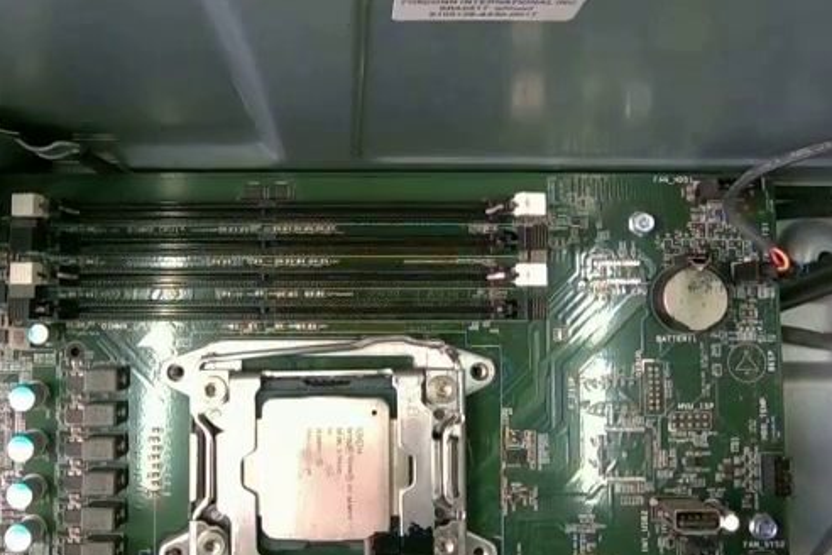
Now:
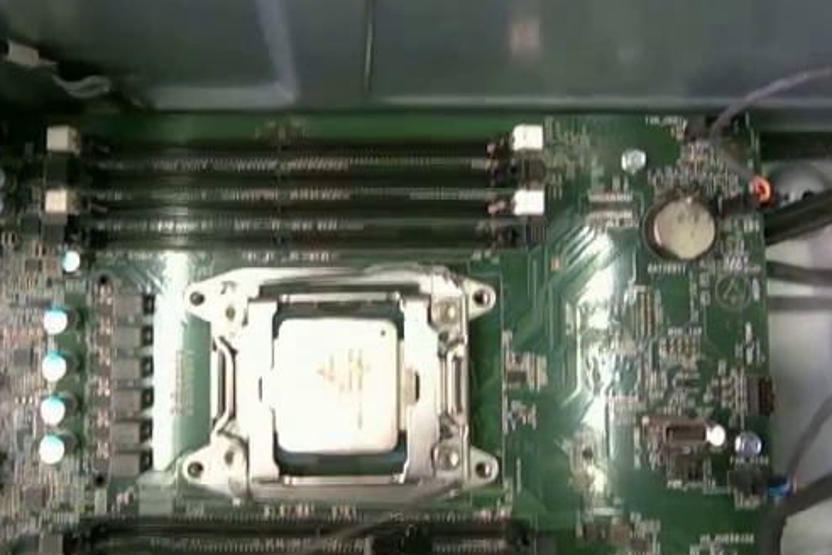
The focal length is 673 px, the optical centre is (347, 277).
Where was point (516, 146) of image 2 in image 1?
[518, 212]
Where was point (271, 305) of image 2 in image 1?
[254, 381]
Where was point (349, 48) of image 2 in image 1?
[336, 117]
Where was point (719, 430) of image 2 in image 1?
[733, 517]
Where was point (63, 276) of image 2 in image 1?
[31, 348]
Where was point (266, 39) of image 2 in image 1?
[245, 109]
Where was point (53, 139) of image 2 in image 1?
[18, 206]
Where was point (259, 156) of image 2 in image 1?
[241, 219]
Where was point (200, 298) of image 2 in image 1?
[178, 372]
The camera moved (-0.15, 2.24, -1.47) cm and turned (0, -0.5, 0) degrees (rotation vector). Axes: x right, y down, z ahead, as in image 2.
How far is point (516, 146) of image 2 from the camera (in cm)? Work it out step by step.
In image 1: (518, 212)
Lens distortion: small
With the camera's turn undone = (518, 212) rotated by (0, 0.5, 0) degrees = (524, 212)
Disparity in y = 212 − 146 = 66 px
Pixels from centre = 212 − 277 = -65 px
Depth = (focal length × move down − pixels from centre × move ahead) ÷ disparity = (673 × 2.24 − (-65) × (-1.47)) ÷ 66 = (1507.52 − 95.55) ÷ 66 = 1411.97 ÷ 66 = 21.4 cm
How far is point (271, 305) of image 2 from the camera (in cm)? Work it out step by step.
In image 1: (254, 381)
Lens distortion: small
With the camera's turn undone = (254, 381) rotated by (0, 0.5, 0) degrees = (260, 381)
Disparity in y = 381 − 305 = 76 px
Pixels from centre = 381 − 277 = 104 px
Depth = (focal length × move down − pixels from centre × move ahead) ÷ disparity = (673 × 2.24 − 104 × (-1.47)) ÷ 76 = (1507.52 − (-152.88)) ÷ 76 = 1660.4 ÷ 76 = 21.8 cm
